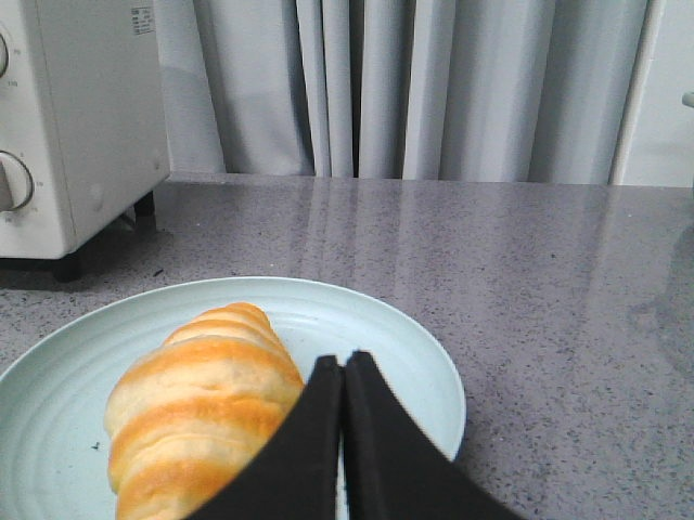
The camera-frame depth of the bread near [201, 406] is 19.6 centimeters.
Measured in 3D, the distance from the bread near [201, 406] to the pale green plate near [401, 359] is 11.0 centimeters.
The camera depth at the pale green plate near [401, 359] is 27.1 centimeters.
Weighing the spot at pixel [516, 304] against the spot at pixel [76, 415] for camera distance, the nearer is the spot at pixel [76, 415].
